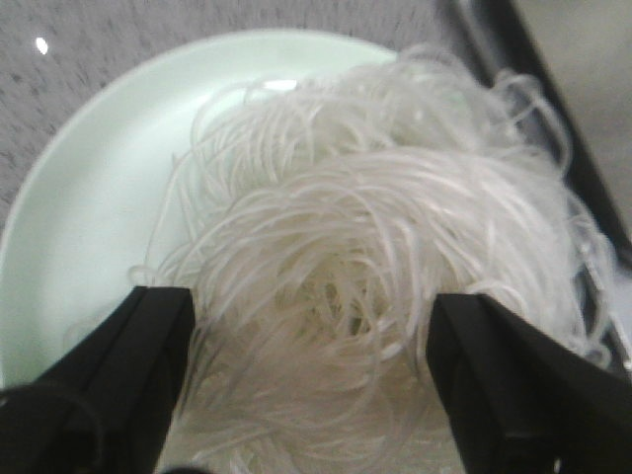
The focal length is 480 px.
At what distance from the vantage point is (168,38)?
0.192m

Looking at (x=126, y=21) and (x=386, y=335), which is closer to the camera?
(x=386, y=335)

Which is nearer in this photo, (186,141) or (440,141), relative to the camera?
(440,141)

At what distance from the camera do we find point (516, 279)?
0.125 meters

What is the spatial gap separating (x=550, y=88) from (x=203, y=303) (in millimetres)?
139

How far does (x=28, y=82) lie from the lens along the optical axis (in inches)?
7.06

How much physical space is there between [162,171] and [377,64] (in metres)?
0.087

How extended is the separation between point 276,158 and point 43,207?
0.241ft

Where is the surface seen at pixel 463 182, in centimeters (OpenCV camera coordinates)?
(3.9, -0.9, 13.0)

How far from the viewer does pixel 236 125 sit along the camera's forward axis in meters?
0.171

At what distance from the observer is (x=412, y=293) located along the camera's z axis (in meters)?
0.115

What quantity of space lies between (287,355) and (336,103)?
0.267 feet

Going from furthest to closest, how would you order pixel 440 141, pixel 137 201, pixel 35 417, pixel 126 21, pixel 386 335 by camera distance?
pixel 126 21, pixel 137 201, pixel 440 141, pixel 386 335, pixel 35 417

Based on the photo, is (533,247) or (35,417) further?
(533,247)

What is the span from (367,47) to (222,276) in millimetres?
106

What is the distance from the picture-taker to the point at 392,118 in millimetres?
151

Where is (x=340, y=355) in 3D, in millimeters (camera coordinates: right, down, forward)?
(5, 33, 113)

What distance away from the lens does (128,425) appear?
70mm

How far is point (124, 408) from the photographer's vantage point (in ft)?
0.235

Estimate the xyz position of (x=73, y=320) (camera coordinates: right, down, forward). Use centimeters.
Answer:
(-7.7, 3.3, 15.5)

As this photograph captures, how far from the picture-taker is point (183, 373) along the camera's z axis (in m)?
0.101

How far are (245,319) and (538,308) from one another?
75 mm

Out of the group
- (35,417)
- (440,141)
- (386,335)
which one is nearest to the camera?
(35,417)
